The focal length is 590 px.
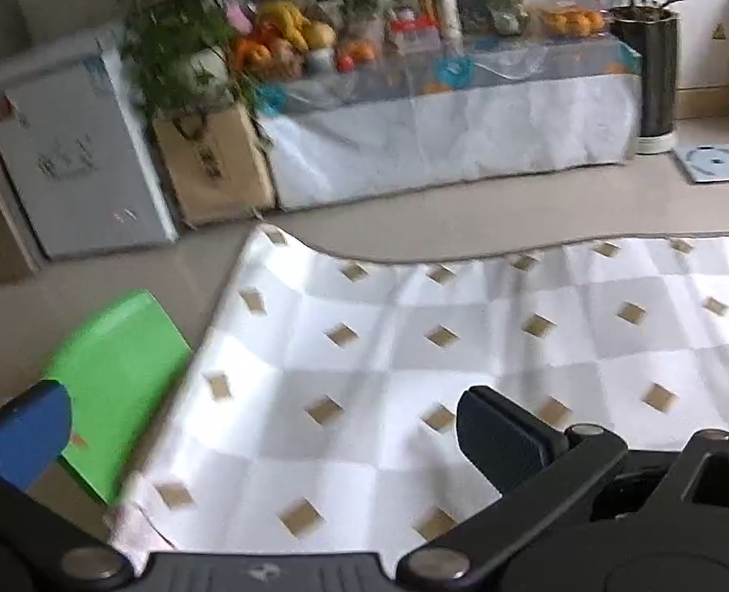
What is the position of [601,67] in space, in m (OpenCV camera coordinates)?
(0.764, -0.682, 1.646)

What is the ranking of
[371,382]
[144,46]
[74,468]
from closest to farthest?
[74,468]
[371,382]
[144,46]

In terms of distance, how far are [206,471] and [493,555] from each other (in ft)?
2.500

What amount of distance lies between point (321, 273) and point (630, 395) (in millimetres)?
620

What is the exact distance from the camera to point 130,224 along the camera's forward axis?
1.831 m

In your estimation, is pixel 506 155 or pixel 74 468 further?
pixel 506 155

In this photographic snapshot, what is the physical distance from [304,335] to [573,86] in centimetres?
123.7

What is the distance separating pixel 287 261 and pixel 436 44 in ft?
3.490

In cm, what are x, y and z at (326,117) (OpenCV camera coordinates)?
(-10.8, -54.7, 176.6)

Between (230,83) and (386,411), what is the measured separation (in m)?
1.236

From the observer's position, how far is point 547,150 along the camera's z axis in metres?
1.818

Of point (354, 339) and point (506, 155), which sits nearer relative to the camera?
point (354, 339)

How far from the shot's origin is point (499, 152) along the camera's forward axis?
182.6 cm

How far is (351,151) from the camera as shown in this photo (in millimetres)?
1828

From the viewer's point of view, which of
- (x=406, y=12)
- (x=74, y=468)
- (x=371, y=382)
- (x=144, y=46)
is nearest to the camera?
(x=74, y=468)

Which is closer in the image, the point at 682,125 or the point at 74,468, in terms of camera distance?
the point at 74,468

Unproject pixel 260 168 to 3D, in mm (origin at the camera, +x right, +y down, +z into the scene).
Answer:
(-315, -392, 1775)

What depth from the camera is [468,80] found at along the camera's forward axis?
1697 mm

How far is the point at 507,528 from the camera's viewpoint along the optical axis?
73mm

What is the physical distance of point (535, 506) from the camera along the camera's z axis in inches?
3.06

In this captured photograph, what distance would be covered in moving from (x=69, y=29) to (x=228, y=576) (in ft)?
7.740

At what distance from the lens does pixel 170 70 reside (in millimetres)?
1589

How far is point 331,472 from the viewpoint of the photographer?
775 mm
